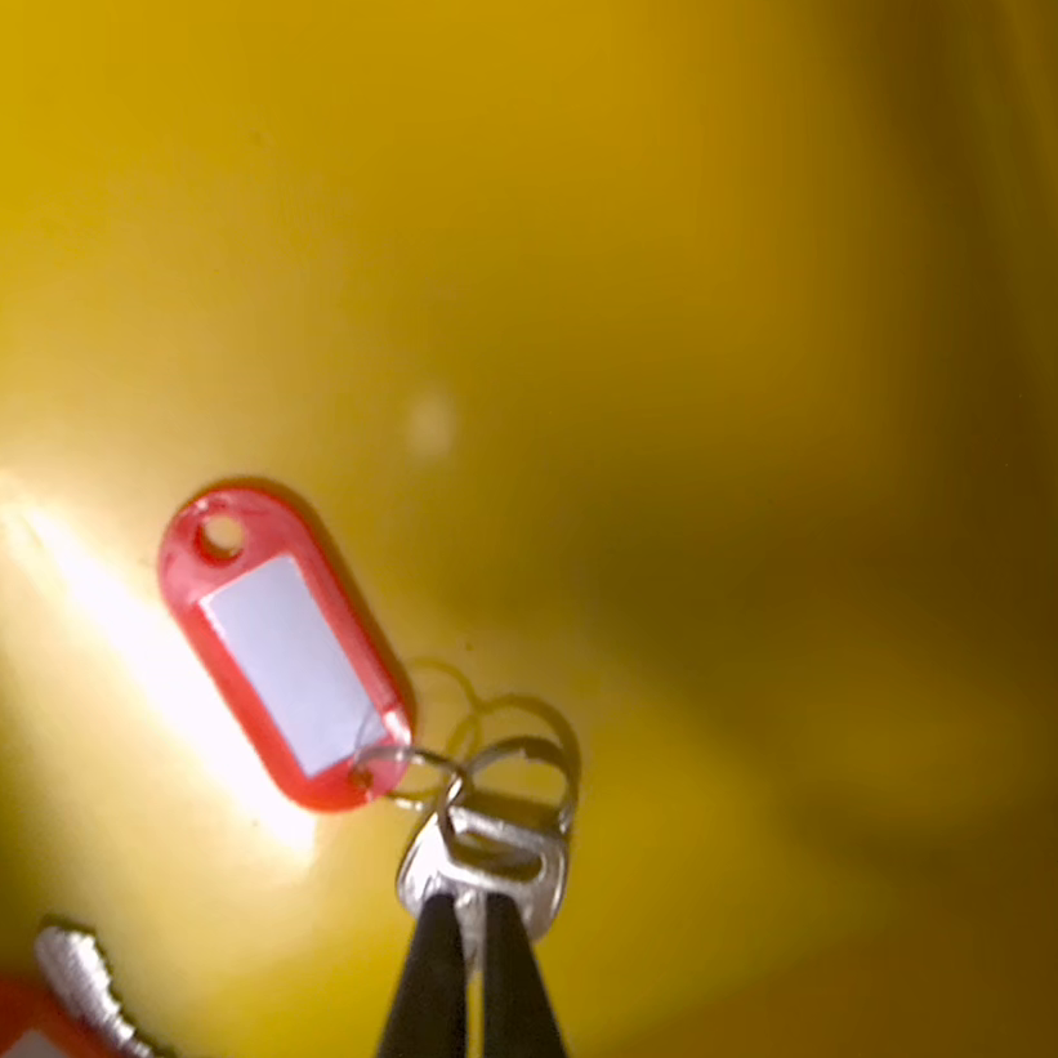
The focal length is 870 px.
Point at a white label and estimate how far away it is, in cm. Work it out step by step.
Position in the image: (285, 648)
Opposite edges: (243, 576), (348, 759)
Apparent size = √((348 − 243)² + (759 − 576)²) = 211 px
Physical size ≈ 3.0 cm
Distance from the camera = focal length × physical size / apparent size = 870 × 3.0 / 211 = 12.4 cm
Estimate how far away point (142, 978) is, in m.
0.13
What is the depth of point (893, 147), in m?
0.12
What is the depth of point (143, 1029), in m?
0.13
